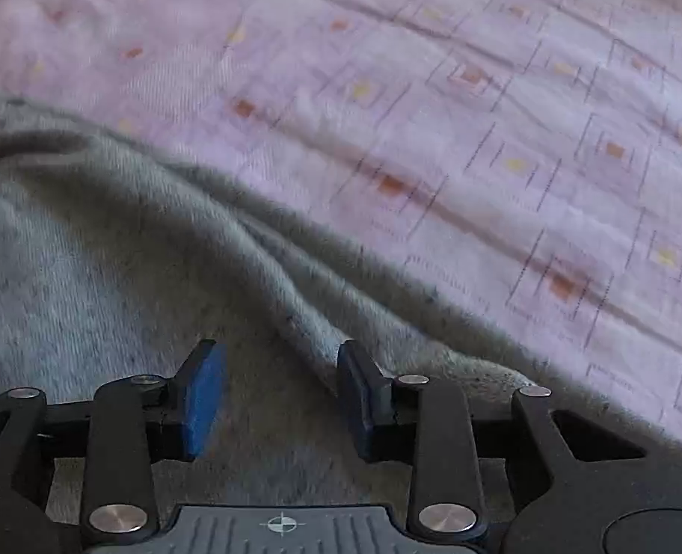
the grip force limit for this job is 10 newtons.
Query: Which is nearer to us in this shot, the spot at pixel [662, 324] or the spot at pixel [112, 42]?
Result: Pretty sure it's the spot at pixel [662, 324].
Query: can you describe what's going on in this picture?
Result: a black two-fingered gripper is held over a piece of speckled grey fabric with a few folds in it. the fabric lies on a pale pink cloth patterned with little squares and thin lines.
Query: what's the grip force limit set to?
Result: the grip force limit is 10 newtons.
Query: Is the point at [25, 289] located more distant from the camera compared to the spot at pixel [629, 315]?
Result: no
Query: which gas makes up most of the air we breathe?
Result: nitrogen
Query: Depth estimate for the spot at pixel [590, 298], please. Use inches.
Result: I'd say 8.1 inches.
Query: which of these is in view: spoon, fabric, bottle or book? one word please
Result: fabric
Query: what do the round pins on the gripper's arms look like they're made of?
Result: they look like they're made of shiny metal.
